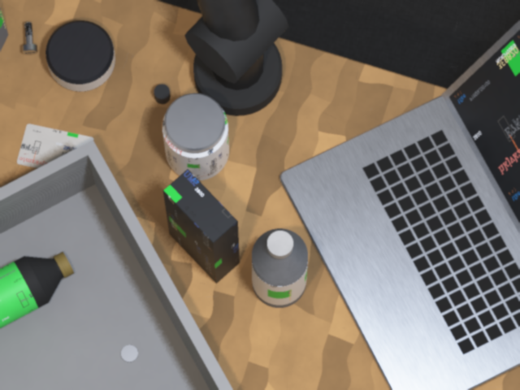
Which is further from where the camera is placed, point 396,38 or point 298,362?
point 396,38

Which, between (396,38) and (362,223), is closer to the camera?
(362,223)

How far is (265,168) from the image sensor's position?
2734mm

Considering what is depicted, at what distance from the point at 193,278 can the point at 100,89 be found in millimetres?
271

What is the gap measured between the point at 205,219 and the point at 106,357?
249mm

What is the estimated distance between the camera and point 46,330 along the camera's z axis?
267.2 cm

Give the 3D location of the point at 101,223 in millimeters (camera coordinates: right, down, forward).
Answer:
(-194, 35, 2711)

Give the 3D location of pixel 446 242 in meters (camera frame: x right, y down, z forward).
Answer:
(0.227, 0.058, 2.694)

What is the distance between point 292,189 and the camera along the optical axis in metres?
2.71

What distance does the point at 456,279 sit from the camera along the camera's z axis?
2.68 metres

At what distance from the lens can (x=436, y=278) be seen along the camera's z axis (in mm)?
2680

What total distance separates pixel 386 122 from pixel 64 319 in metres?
0.47

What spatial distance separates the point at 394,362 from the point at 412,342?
0.109 feet

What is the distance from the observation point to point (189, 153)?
2.63 m

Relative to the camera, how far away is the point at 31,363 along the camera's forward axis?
2.66m

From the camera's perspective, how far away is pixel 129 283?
2.69 metres

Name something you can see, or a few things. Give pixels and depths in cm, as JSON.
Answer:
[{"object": "card", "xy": [47, 145], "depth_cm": 274.3}, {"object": "bottle", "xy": [29, 284], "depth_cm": 262.5}]
